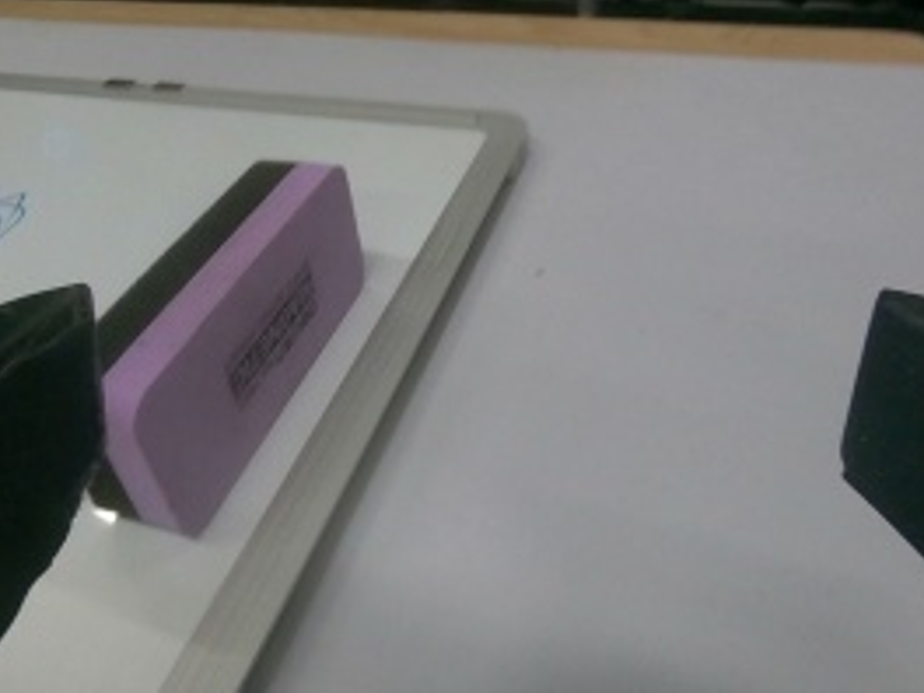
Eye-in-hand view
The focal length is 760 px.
<question>Work out how far the eraser at 218,330 is from the camera's viewpoint. Measure in millimeters.</question>
<answer>190</answer>
<question>What length does the eraser at 218,330 have in millimeters?</question>
<answer>113</answer>
